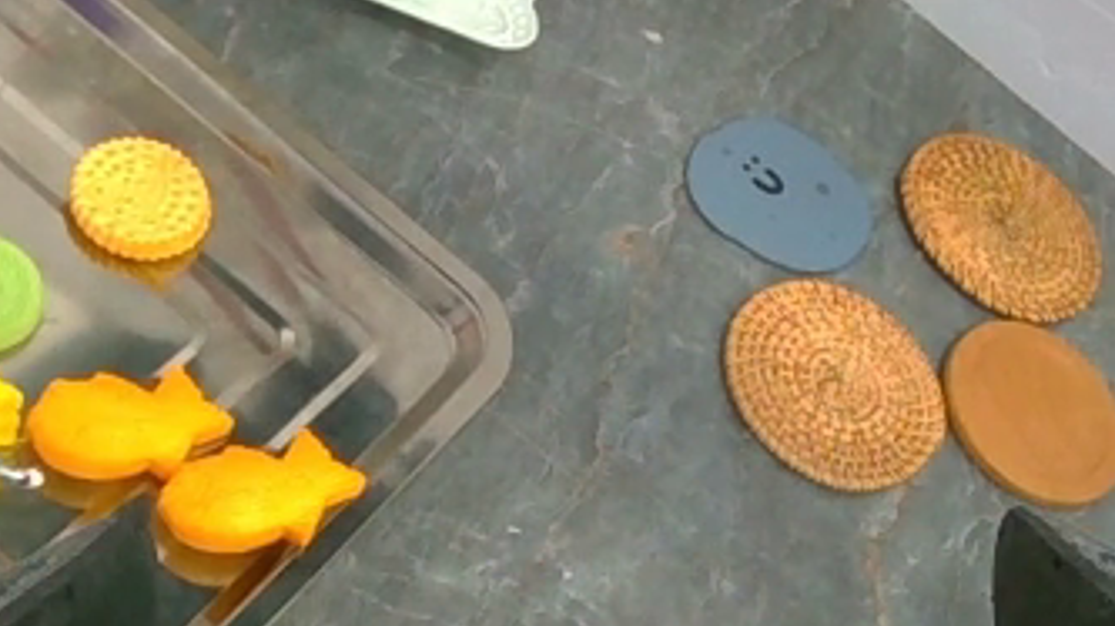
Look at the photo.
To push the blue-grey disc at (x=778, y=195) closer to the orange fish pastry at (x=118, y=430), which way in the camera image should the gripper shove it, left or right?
left

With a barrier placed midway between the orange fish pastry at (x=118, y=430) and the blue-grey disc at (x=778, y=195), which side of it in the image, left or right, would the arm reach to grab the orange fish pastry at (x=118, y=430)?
left

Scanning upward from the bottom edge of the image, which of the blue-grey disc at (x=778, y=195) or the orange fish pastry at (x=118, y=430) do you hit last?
the blue-grey disc

